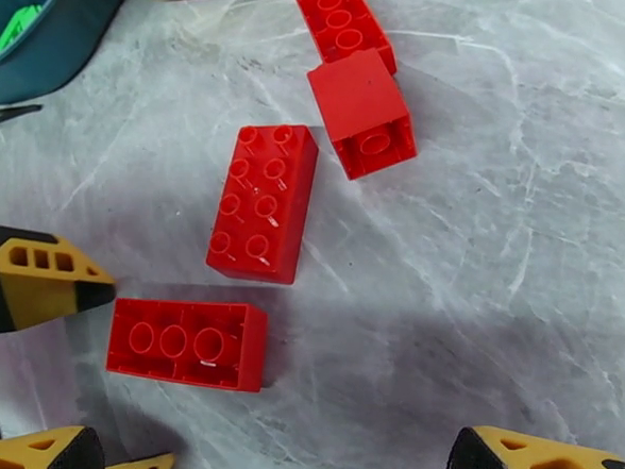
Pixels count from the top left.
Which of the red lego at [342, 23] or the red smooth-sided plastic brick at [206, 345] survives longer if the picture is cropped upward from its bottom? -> the red lego
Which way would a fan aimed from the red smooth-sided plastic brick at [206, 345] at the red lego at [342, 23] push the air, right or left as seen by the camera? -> right
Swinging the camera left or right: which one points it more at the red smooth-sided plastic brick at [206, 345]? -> left
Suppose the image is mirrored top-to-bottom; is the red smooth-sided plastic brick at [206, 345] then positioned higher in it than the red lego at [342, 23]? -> yes
